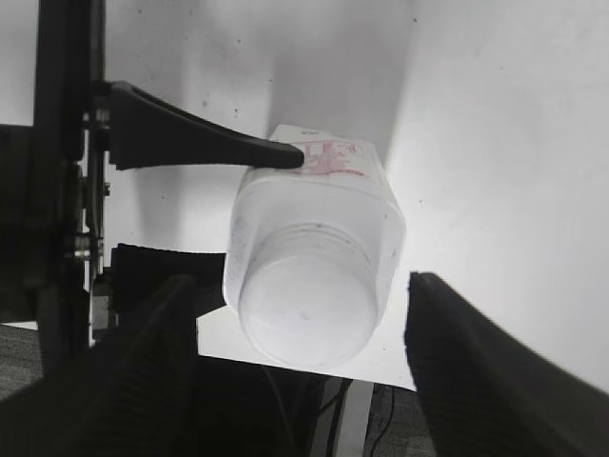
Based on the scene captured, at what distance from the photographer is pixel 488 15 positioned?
210mm

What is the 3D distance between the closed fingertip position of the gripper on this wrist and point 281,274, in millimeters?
13

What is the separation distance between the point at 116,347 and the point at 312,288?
0.191ft

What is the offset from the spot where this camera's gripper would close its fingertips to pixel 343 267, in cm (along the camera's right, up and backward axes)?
(1.1, 1.0, -0.7)

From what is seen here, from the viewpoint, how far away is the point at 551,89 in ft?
0.718

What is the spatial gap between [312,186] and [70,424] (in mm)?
102

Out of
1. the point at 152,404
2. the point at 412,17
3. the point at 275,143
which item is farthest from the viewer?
the point at 412,17

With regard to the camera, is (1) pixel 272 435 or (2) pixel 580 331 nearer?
(2) pixel 580 331

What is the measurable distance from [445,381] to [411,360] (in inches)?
0.87

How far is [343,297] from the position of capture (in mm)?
129

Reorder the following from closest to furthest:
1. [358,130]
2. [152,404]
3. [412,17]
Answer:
1. [152,404]
2. [412,17]
3. [358,130]

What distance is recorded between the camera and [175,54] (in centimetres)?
23.0

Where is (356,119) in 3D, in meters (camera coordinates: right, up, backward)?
(0.025, 0.046, -0.232)

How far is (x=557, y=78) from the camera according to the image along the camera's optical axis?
21.7cm

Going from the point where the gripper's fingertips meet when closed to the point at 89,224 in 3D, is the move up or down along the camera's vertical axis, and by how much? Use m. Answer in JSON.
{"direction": "up", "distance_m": 0.021}

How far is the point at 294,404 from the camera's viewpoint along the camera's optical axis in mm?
585

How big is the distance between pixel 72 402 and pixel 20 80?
230 millimetres

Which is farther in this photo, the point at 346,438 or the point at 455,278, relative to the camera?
the point at 346,438

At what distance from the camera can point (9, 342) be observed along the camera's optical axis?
47.19 inches

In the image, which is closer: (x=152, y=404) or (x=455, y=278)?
(x=152, y=404)

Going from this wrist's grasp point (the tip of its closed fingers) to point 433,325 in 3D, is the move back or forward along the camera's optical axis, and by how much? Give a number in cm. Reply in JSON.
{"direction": "back", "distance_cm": 2.2}

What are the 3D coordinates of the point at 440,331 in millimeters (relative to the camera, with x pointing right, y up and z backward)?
(27, -25, -96)

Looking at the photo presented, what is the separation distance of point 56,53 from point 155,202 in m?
0.128

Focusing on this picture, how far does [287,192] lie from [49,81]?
0.078 meters

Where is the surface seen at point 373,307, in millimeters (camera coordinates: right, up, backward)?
(19, -27, -131)

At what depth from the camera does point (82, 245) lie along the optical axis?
141mm

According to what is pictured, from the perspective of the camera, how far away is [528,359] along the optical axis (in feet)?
0.262
